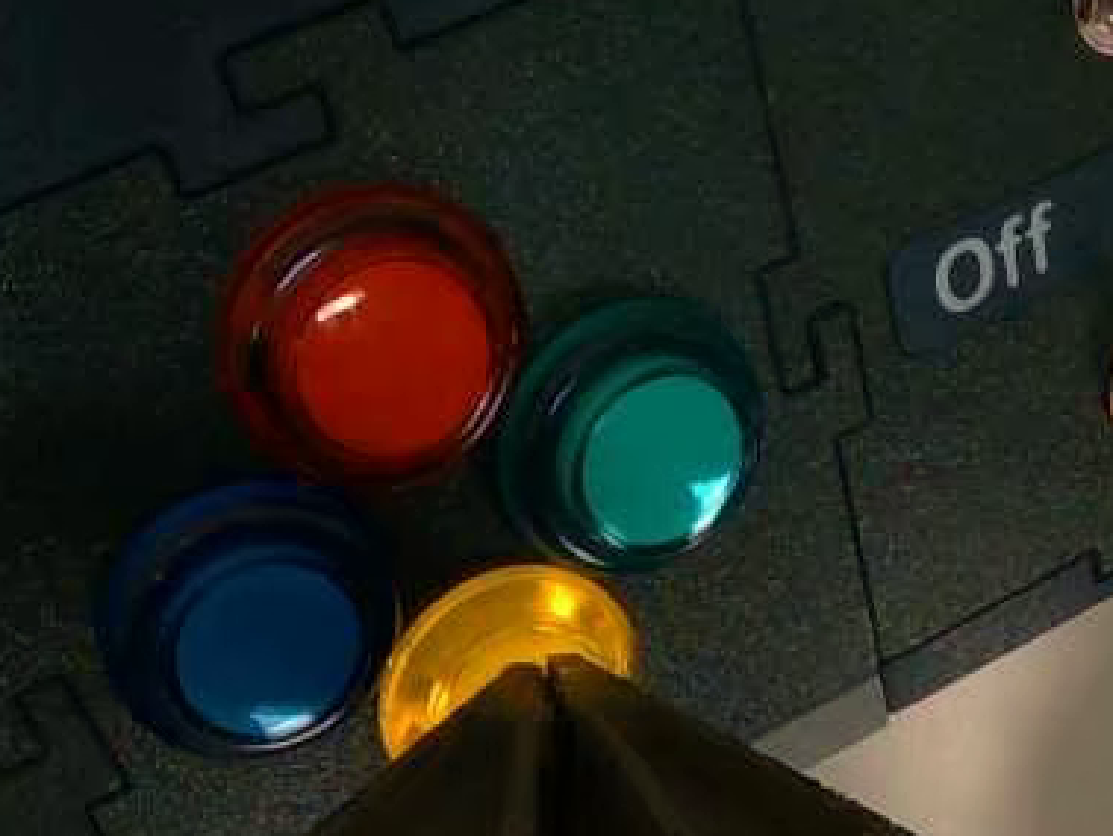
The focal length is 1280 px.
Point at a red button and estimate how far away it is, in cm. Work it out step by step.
Position in the image: (366, 348)
Opposite edges: (216, 332), (525, 332)
Apparent size = 525 - 216 = 309 px
Actual size ≈ 3.1 cm
Depth = focal length * actual size / apparent size = 1280 * 3.1 / 309 = 12.8 cm
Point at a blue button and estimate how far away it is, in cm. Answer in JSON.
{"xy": [251, 622], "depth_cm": 13.0}
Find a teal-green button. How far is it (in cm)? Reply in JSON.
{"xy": [637, 440], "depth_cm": 13.7}
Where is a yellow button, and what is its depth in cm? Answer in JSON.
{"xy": [490, 637], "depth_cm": 14.4}
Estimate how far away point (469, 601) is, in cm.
14.5
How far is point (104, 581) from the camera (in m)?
0.131
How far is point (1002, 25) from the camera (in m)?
0.145
